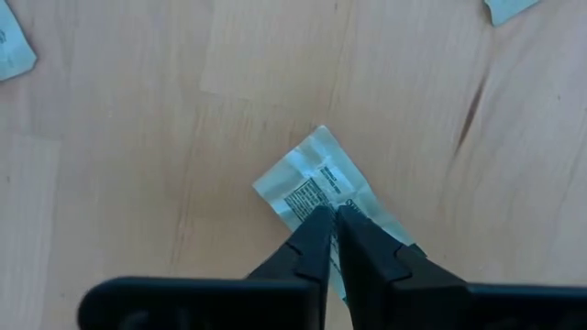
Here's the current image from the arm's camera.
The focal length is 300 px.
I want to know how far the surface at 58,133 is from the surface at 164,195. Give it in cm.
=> 4.3
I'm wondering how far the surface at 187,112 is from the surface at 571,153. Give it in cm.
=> 14.2
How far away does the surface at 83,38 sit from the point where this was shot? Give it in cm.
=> 10.0
